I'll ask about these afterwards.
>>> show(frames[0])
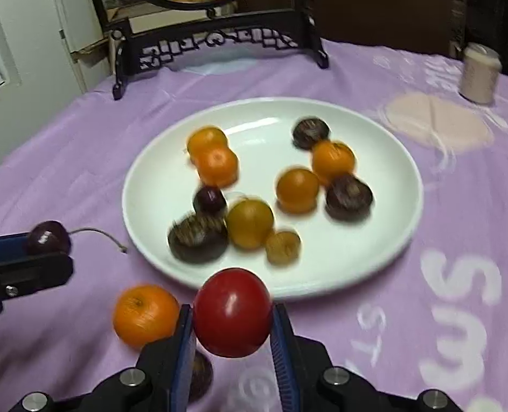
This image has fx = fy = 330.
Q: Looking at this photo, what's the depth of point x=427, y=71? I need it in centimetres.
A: 52.8 centimetres
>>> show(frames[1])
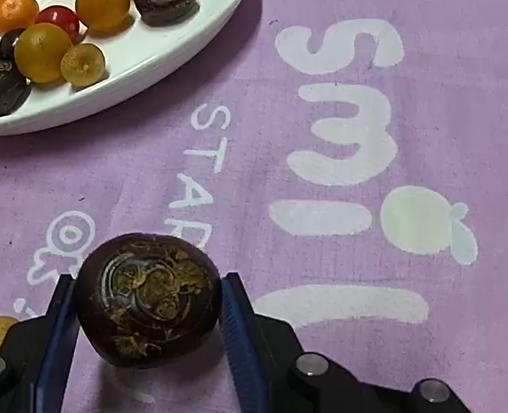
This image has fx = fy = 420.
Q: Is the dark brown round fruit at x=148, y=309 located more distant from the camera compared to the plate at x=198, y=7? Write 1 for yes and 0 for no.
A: 0
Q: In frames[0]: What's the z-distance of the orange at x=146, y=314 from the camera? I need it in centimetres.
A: 18.8 centimetres
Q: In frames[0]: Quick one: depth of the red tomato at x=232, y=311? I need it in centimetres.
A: 10.5 centimetres
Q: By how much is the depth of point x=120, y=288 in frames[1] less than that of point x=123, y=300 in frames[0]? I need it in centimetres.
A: 8.9 centimetres
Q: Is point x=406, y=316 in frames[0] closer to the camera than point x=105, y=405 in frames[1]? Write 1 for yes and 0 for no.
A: 0
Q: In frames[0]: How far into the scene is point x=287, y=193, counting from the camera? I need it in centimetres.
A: 26.4 centimetres
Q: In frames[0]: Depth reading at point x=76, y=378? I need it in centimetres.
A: 18.3 centimetres
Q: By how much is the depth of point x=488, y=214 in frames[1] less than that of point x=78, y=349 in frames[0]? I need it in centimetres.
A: 4.3 centimetres
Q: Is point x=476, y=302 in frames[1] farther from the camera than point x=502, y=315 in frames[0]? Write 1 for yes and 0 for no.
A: 0
